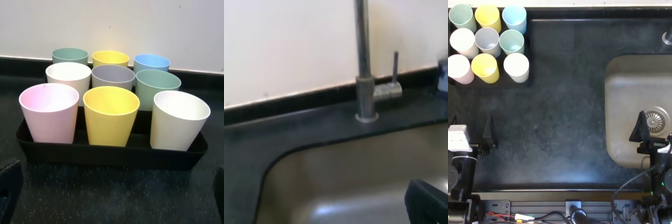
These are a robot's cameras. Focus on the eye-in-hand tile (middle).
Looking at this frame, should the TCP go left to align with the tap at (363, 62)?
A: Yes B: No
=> B: No
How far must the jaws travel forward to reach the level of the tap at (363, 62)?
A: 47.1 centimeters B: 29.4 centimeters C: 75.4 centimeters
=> B: 29.4 centimeters
